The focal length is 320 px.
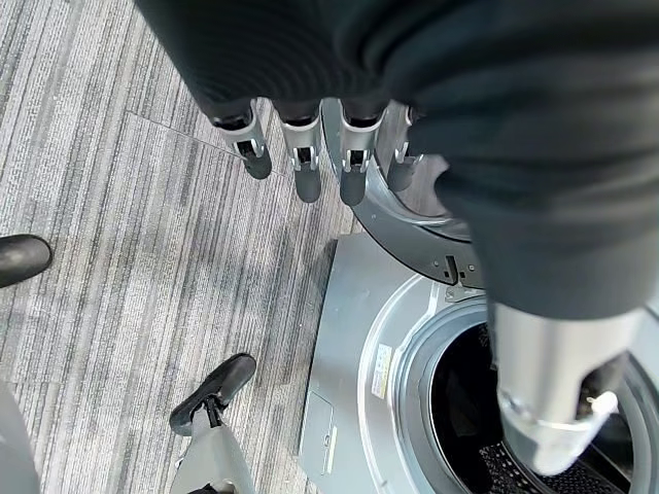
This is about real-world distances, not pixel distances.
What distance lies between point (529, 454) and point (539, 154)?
0.090 m

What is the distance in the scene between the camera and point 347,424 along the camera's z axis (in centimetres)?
57.2

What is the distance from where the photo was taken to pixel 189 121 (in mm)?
577

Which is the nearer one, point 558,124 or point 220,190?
point 558,124

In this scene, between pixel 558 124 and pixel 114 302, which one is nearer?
pixel 558 124

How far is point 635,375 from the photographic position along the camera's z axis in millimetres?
316

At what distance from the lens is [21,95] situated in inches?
18.13

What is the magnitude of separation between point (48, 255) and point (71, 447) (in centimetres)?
30.7

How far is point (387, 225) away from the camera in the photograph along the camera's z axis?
1.598 ft

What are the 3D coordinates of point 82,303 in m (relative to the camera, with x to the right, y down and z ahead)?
(-0.404, 0.063, 0.512)

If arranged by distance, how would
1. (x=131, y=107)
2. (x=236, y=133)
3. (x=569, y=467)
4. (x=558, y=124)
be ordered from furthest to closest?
(x=131, y=107)
(x=569, y=467)
(x=236, y=133)
(x=558, y=124)

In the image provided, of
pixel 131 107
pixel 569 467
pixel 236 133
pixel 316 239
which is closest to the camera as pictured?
pixel 236 133

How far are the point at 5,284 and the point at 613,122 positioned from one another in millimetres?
648

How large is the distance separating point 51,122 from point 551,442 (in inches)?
26.71

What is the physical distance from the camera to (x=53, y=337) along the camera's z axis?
0.495 metres

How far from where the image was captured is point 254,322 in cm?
65.5

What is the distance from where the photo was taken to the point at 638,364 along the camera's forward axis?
0.316 m

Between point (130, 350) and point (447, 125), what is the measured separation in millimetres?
634

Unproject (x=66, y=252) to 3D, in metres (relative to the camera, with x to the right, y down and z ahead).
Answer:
(-0.419, -0.017, 0.498)

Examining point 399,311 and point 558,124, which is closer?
point 558,124

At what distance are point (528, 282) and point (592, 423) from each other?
50 mm

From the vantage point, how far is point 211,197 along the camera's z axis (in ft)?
1.976

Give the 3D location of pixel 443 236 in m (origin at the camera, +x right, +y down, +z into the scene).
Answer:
(0.142, -0.037, 0.432)
